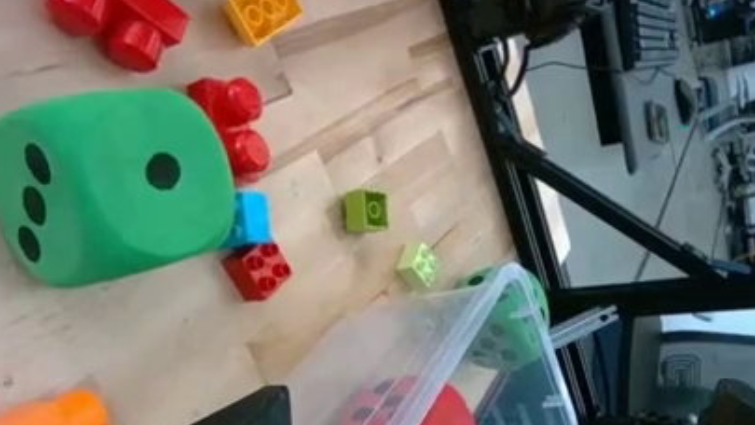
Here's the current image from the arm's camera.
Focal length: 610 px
**Question:** I'd like to know the width of the red block at (256, 265).
**Answer:** 3.5 cm

